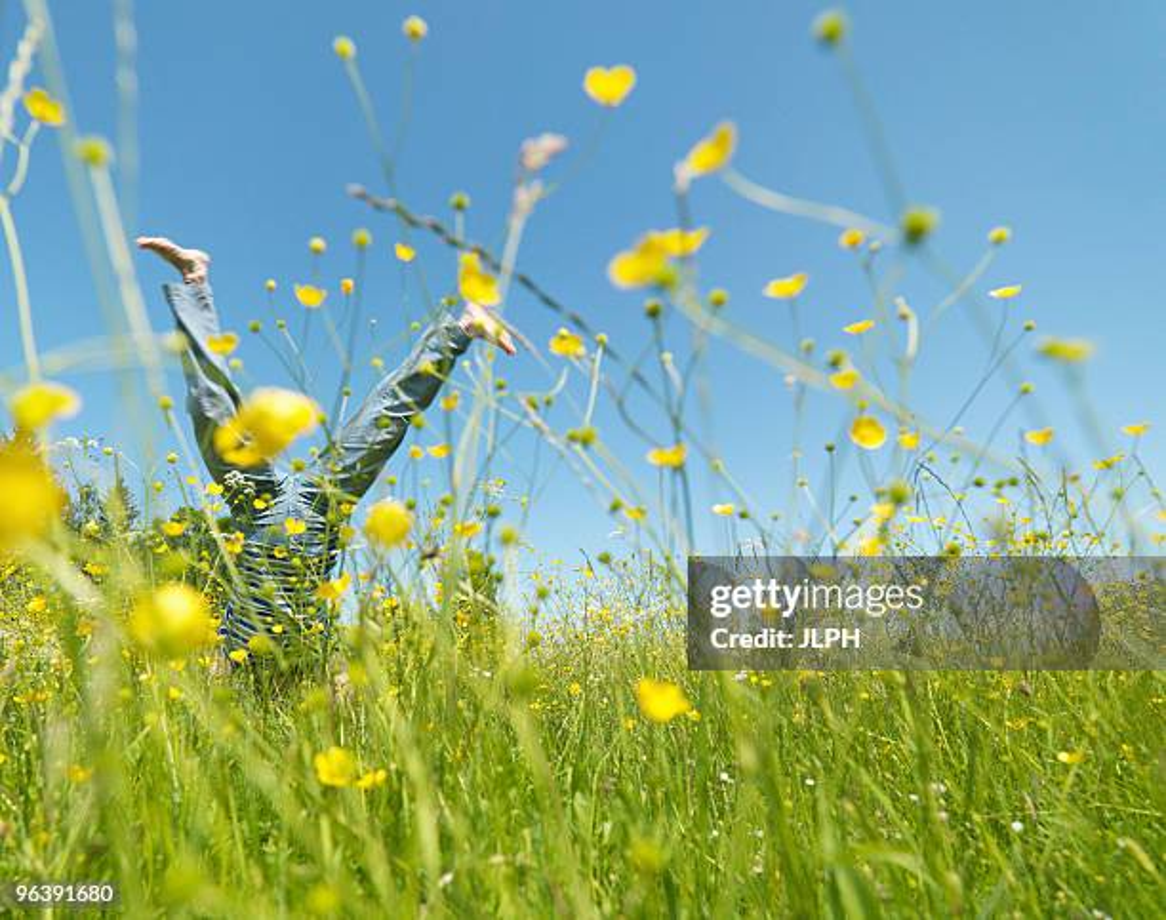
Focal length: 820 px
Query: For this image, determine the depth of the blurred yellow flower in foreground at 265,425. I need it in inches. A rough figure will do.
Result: 7in
